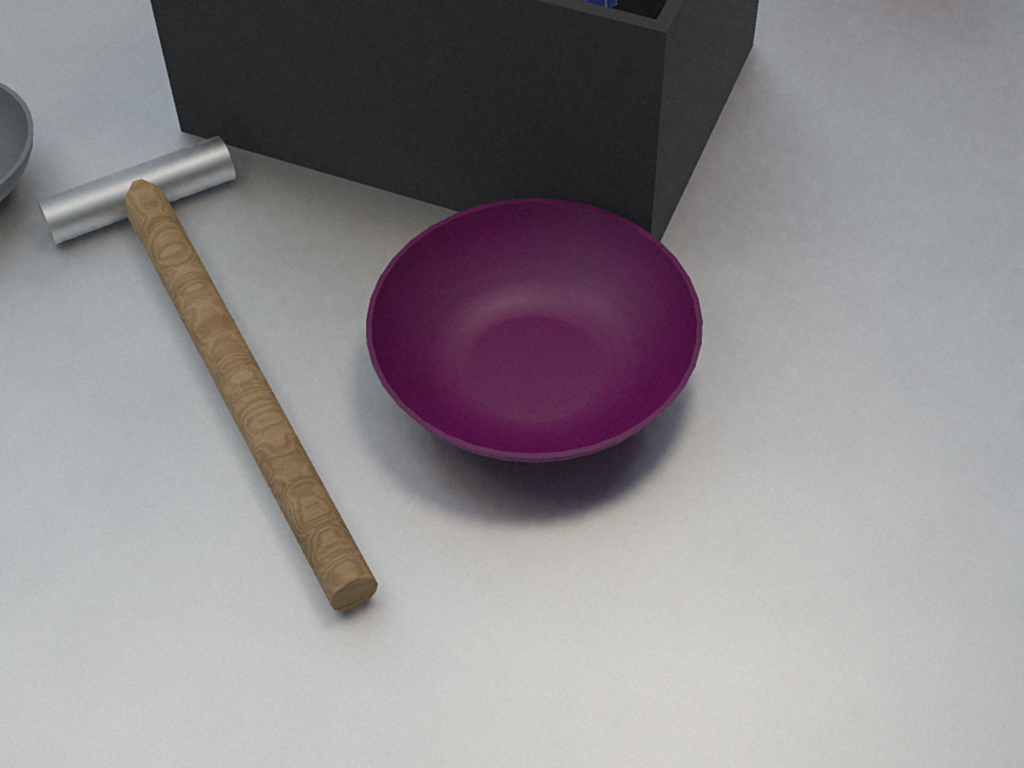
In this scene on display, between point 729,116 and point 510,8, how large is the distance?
0.741 ft

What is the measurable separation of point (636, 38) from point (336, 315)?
0.231m

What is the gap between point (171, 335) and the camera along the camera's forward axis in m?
0.915

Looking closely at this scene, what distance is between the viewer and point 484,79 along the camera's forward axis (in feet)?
2.879

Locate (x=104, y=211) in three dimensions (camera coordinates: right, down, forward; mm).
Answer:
(-232, -98, 947)

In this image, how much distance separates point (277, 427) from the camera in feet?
2.771

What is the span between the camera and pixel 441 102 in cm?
90.4

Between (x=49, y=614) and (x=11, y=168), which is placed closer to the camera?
(x=49, y=614)

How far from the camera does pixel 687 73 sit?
0.883 m

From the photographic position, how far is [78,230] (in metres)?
0.947

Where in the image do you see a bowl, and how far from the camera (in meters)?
(534, 329), 0.908 meters

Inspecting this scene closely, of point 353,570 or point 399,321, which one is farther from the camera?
point 399,321

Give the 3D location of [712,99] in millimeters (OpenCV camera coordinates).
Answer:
(117, -166, 974)

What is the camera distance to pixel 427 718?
773 mm

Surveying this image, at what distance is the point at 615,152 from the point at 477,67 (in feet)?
0.279

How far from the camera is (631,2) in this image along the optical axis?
3.458ft

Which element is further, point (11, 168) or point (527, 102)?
point (11, 168)

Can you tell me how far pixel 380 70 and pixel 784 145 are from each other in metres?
0.254
